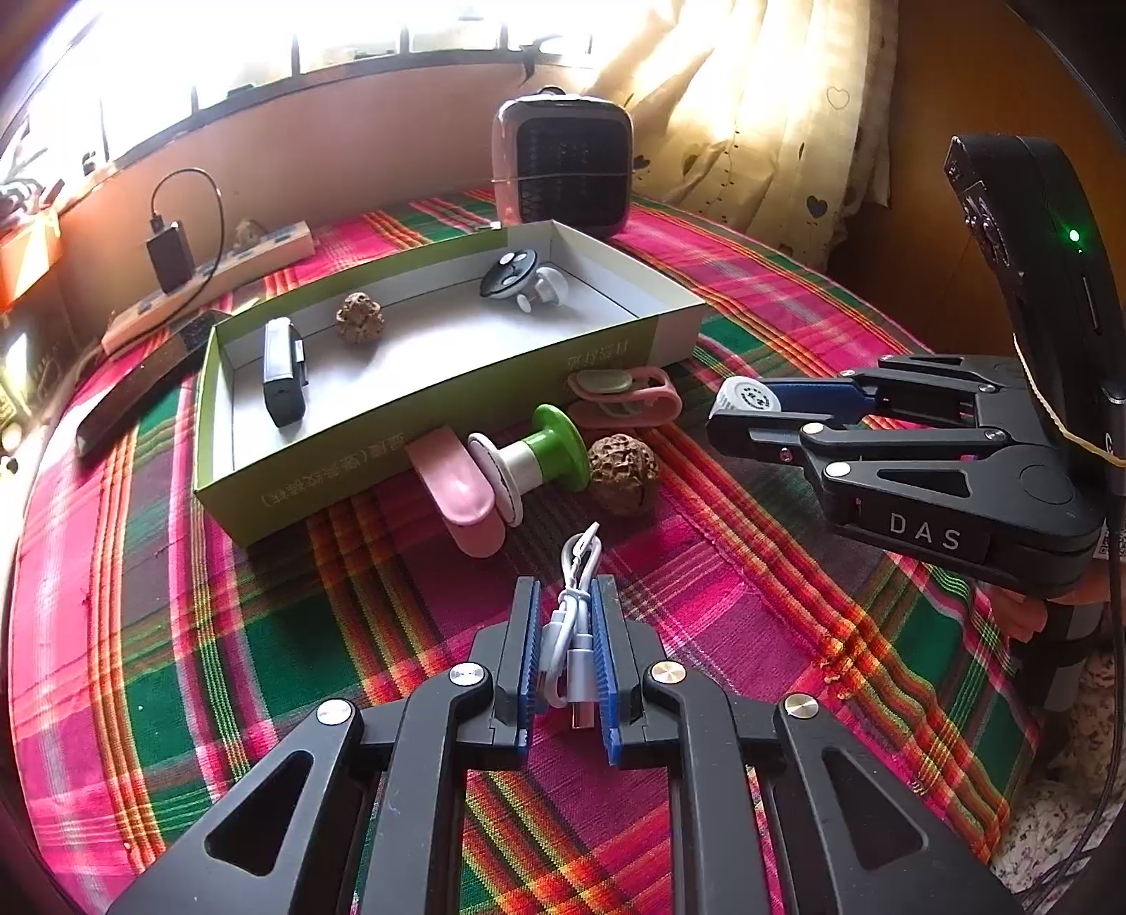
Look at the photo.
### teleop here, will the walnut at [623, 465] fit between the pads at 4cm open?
Yes.

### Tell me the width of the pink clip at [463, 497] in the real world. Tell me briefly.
Somewhere near 1.8cm.

